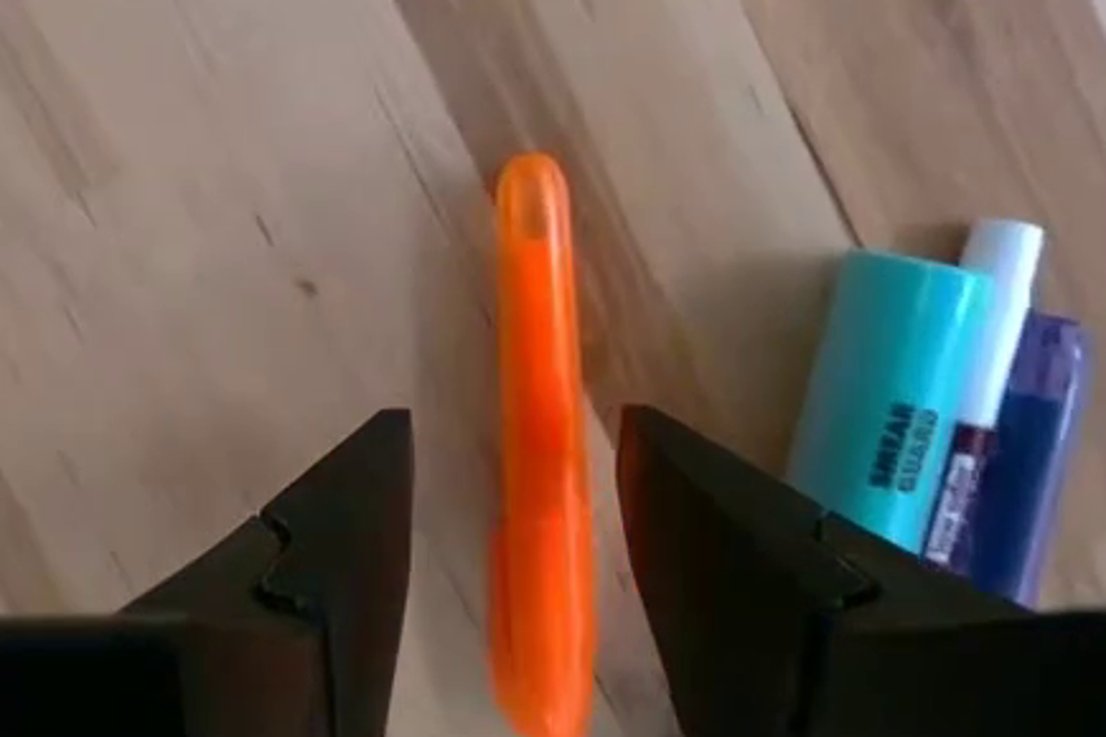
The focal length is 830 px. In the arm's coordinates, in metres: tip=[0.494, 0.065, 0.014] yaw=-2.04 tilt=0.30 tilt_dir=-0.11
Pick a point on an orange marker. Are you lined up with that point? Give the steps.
Orange marker: pixel (537, 451)
Where the gripper would land: (526, 423)
Gap right in the picture ≈ 0.002 m
Gap up in the picture ≈ -0.004 m
Picture right, in the arm's axes = (cos(yaw), sin(yaw)) = (cos(-2.04), sin(-2.04)) = (-0.452, -0.892)
Picture up, in the arm's axes = (-sin(yaw), cos(yaw)) = (0.892, -0.452)
Move = gap right × picture right + gap up × picture up = 0.002 × (-0.452, -0.892) + (-0.004) × (0.892, -0.452) = (-0.004, 0.000) m
Goal = tip + move = (0.494, 0.065) + (-0.004, 0.000) = (0.490, 0.065) m
Distance to move = √((-0.004)² + 0.000²) = 0.004 m
Lined up (within 0.02 m)? 0.004 < 0.02, so yes
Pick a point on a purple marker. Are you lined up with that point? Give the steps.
Purple marker: pixel (1028, 438)
Where the gripper would land: (526, 423)
Gap right in the picture ≈ 0.070 m
Gap up in the picture ≈ -0.001 m
Picture right, in the arm's axes = (cos(yaw), sin(yaw)) = (cos(-2.04), sin(-2.04)) = (-0.452, -0.892)
Picture up, in the arm's axes = (-sin(yaw), cos(yaw)) = (0.892, -0.452)
Move = gap right × picture right + gap up × picture up = 0.070 × (-0.452, -0.892) + (-0.001) × (0.892, -0.452) = (-0.033, -0.062) m
Goal = tip + move = (0.494, 0.065) + (-0.033, -0.062) = (0.461, 0.003) m
Distance to move = √((-0.033)² + (-0.062)²) = 0.070 m
Lined up (within 0.02 m)? 0.070 ≥ 0.02, so no
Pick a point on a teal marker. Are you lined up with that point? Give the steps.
Teal marker: pixel (893, 412)
Where the gripper would land: (526, 423)
Gap right in the picture ≈ 0.047 m
Gap up in the picture ≈ 0.004 m
Picture right, in the arm's axes = (cos(yaw), sin(yaw)) = (cos(-2.04), sin(-2.04)) = (-0.452, -0.892)
Picture up, in the arm's axes = (-sin(yaw), cos(yaw)) = (0.892, -0.452)
Move = gap right × picture right + gap up × picture up = 0.047 × (-0.452, -0.892) + 0.004 × (0.892, -0.452) = (-0.018, -0.044) m
Goal = tip + move = (0.494, 0.065) + (-0.018, -0.044) = (0.476, 0.021) m
Distance to move = √((-0.018)² + (-0.044)²) = 0.048 m
Lined up (within 0.02 m)? 0.048 ≥ 0.02, so no
